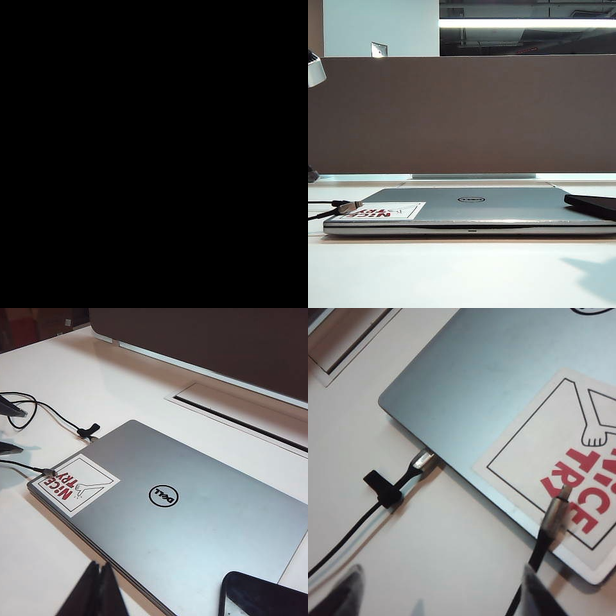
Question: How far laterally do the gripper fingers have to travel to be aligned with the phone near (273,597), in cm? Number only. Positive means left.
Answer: -14.6

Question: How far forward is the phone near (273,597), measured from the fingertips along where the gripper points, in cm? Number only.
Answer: 11.3

